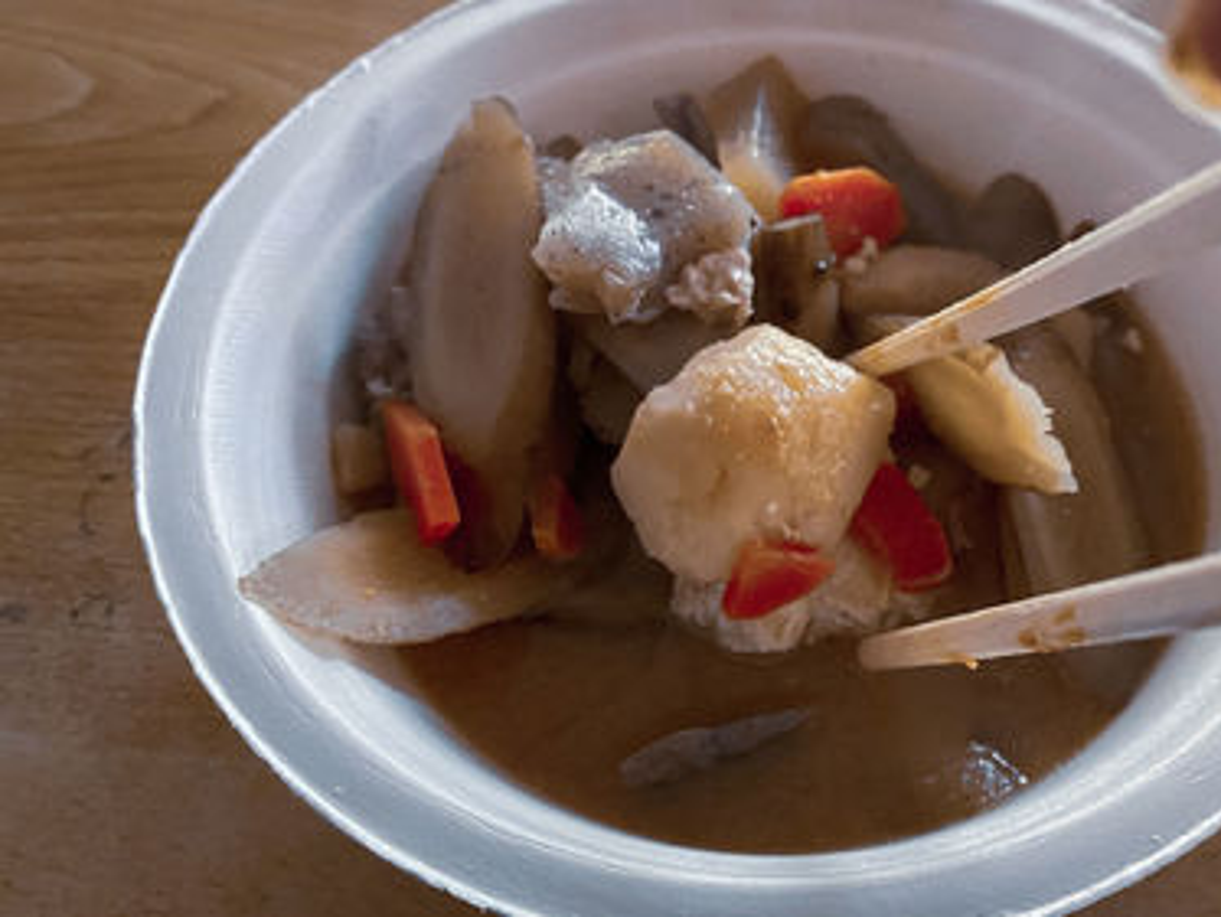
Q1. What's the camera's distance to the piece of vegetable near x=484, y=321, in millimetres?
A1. Around 229 millimetres.

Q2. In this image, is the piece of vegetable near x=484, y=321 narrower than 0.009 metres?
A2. no

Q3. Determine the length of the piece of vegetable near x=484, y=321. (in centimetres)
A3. Approximately 6 centimetres.

